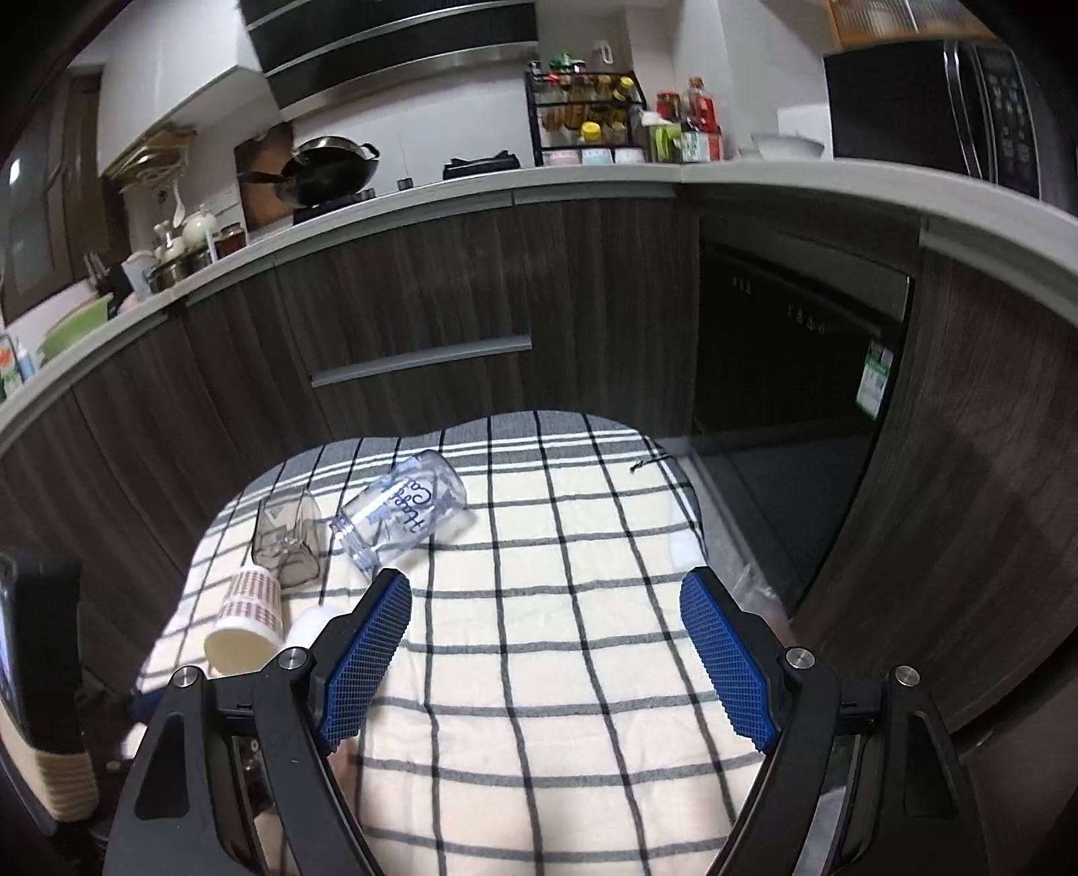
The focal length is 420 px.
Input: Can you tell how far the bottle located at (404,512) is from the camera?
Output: Roughly 34.3 centimeters.
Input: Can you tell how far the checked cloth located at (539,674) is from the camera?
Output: Roughly 26.8 centimeters.
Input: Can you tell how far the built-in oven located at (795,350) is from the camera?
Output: Roughly 54.1 centimeters.
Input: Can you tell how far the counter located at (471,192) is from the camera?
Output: Roughly 73.0 centimeters.
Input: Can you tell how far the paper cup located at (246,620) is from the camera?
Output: Roughly 24.0 centimeters.
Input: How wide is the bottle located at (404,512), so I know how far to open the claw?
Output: 7.3 centimeters
